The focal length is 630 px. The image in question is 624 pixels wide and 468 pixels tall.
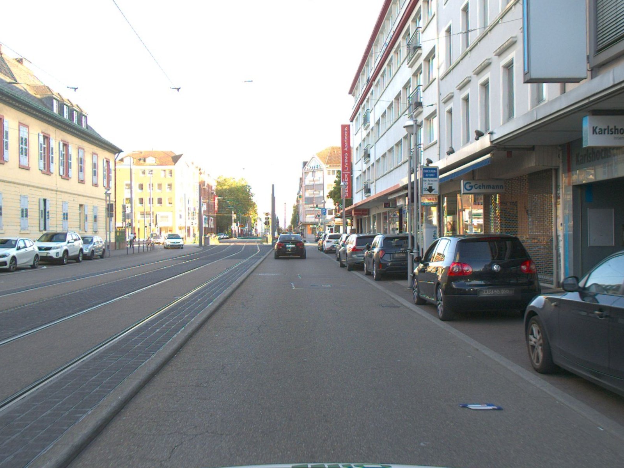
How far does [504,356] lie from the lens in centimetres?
797

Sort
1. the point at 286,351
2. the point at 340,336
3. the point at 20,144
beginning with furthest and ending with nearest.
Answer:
the point at 20,144 → the point at 340,336 → the point at 286,351

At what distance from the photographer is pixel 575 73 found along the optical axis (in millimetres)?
13720

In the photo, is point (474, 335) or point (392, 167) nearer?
point (474, 335)

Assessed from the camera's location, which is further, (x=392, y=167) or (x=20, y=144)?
(x=392, y=167)

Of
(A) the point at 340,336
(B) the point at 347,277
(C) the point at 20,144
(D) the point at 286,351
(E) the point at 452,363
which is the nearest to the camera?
(E) the point at 452,363

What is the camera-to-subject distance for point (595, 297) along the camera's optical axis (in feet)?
19.4

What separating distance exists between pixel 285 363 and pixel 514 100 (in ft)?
46.0

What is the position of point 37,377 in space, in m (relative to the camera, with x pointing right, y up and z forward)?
(-2.83, -1.41, 6.47)

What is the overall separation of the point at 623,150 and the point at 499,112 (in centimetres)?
810

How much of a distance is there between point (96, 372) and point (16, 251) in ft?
80.0

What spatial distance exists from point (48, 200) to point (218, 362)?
3855 centimetres

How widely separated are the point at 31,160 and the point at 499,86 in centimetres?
3058

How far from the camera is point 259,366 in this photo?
742cm

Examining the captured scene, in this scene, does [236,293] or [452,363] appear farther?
[236,293]

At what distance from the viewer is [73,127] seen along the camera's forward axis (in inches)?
1800

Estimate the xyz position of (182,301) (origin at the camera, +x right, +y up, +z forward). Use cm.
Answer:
(-282, -140, 1369)

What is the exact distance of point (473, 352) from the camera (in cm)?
832

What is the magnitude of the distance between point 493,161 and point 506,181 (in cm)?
170

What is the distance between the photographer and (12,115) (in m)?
36.8

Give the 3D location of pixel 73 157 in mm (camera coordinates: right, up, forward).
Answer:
(-17959, 5490, 47355)

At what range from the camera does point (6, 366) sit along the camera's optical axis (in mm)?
7081

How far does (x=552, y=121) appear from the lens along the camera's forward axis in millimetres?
12346
